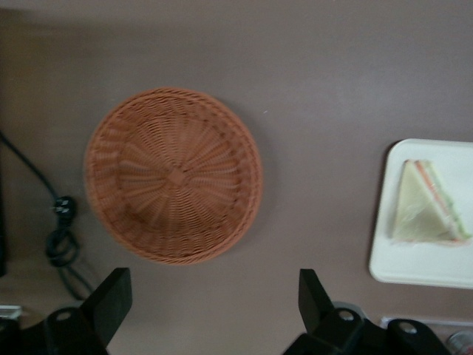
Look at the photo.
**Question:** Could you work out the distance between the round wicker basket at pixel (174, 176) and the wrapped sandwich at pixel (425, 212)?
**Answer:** roughly 45.2 cm

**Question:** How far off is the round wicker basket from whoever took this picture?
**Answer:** Looks like 50.9 cm.

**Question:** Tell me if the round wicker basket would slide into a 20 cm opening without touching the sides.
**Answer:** No.

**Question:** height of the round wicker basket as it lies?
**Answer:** Its top is 5.8 cm up.

